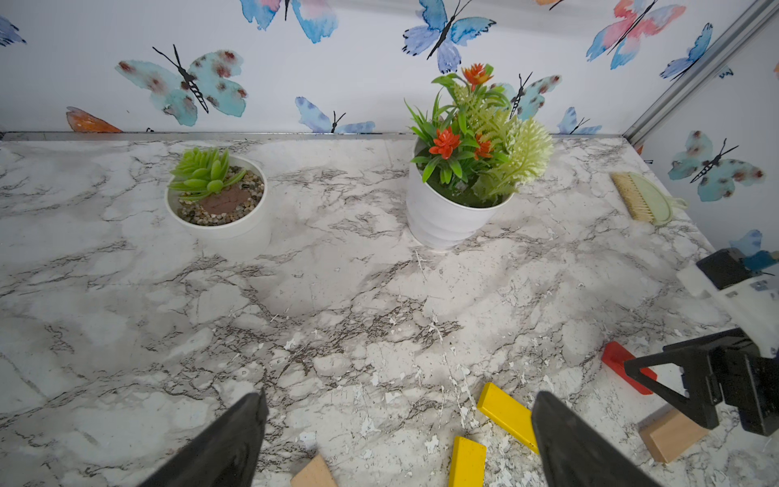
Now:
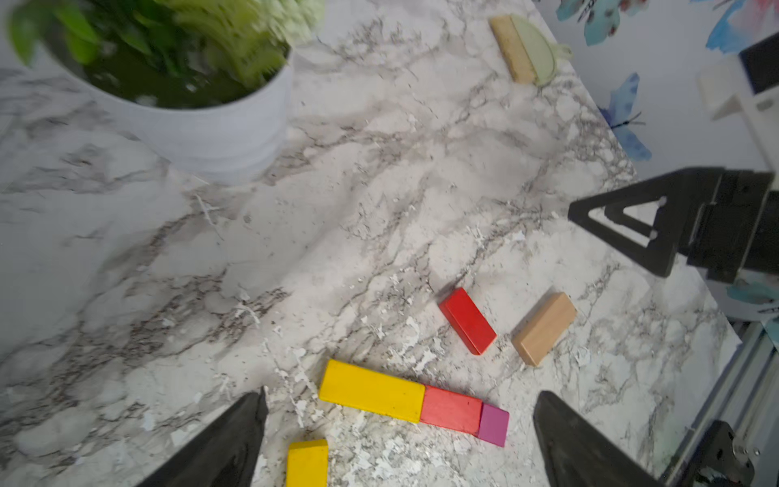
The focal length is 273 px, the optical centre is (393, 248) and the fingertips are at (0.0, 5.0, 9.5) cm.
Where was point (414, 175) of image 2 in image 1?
[551, 270]
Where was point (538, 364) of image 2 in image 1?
[668, 464]
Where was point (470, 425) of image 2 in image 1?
out of view
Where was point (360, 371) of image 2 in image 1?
[512, 400]
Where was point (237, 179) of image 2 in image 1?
[439, 246]
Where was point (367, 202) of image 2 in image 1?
[517, 280]
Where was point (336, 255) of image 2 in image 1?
[494, 311]
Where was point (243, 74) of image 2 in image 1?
[487, 193]
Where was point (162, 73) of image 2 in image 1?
[447, 186]
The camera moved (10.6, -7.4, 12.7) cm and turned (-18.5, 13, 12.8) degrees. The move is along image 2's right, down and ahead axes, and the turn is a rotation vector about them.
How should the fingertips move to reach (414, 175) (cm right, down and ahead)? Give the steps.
Match in image 1: (551, 270)
Lens distortion: small
Corrected for the turn = (551, 270) rotated by (18.5, -13, -12.8) degrees = (473, 155)
Shift in x = 473 - 414 = 59 px
Pixels from centre = 473 - 393 = 80 px
Depth = (focal length * move right - pixels from centre * move ahead) / shift = (273 * 10.6 - 80 * 12.7) / 59 = (2893.8 - 1016) / 59 = 1877.8 / 59 = 31.8 cm
Right of the camera: about 2.5 cm
Down from the camera: about -7.8 cm
From the fingertips = (right, down, depth) - fingertips = (2.5, -7.8, 31.8) - (0.0, 5.0, 9.5) = (2.5, -12.8, 22.3) cm
If I closed now, would that point be between the fingertips? no
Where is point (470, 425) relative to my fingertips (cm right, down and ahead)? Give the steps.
Match in image 1: out of view, so can't triangulate
Depth by eye: about 25.5 cm
Right of the camera: about 7.2 cm
Down from the camera: about 15.5 cm
From the fingertips = (right, down, depth) - fingertips = (7.2, 15.5, 25.5) - (0.0, 5.0, 9.5) = (7.2, 10.5, 16.0) cm
If I closed now, would that point be between the fingertips? no
